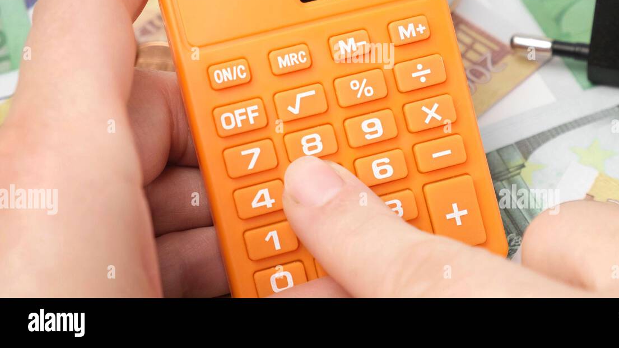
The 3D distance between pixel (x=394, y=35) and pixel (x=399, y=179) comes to 3 cm.
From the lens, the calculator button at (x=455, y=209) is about 22 cm away.
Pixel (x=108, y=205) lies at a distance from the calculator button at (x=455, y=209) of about 7 cm.
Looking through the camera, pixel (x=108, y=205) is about 20 cm away.
